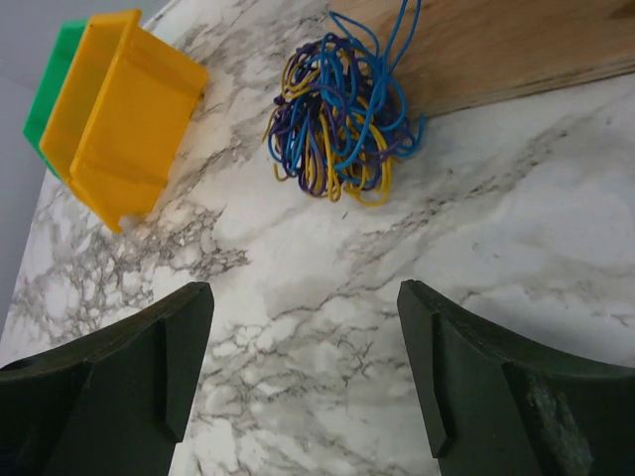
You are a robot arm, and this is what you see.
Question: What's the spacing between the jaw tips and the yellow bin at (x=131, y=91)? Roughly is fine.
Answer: 0.27 m

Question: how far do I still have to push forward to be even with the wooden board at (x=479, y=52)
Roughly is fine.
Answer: 0.10 m

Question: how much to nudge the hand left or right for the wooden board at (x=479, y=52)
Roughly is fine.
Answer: Right by 0.08 m

